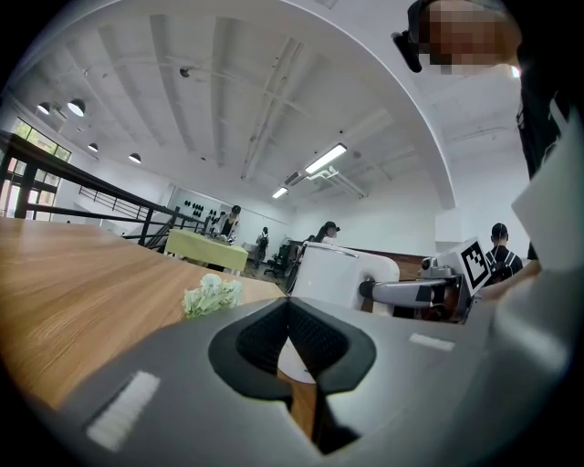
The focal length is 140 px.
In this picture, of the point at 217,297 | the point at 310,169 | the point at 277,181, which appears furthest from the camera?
the point at 277,181

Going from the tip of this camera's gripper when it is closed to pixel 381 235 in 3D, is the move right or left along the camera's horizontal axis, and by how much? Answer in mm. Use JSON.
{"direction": "right", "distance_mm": 2070}

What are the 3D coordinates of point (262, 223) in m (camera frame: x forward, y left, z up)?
(6.432, 1.305, 0.352)

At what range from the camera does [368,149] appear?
2520 millimetres

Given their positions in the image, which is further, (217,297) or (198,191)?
(198,191)

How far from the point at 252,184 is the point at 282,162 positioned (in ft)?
8.204

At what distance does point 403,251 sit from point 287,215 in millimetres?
5290

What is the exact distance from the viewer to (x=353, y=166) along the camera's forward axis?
10.684ft

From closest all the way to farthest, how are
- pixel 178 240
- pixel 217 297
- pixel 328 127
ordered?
pixel 217 297
pixel 178 240
pixel 328 127

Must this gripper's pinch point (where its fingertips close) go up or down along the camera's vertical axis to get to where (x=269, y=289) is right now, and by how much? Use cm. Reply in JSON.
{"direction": "down", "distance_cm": 29.3}

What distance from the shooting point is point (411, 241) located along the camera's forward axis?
214.7cm

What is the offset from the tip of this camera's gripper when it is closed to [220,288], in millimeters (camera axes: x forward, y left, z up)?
(273, 224, -125)

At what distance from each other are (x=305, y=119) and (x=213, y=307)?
342.2cm

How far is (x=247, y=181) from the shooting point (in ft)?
20.431

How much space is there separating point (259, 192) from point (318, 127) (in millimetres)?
4413

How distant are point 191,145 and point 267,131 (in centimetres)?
419.2

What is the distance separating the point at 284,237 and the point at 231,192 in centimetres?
331.6

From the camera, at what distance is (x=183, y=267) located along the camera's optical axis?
635 mm

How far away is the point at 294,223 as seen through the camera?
702.5 centimetres

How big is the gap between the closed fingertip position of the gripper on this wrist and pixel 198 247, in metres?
2.370

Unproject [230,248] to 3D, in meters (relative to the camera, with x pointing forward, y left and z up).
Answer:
(2.058, 0.935, -0.272)

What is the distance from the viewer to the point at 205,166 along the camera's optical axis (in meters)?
5.475

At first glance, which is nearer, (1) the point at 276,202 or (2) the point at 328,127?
(2) the point at 328,127

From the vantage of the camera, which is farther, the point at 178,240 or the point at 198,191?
the point at 198,191

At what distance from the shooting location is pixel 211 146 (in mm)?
4450

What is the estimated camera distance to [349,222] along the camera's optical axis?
3813mm

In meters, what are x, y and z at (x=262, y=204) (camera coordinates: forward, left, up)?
(6.450, 1.318, 1.275)
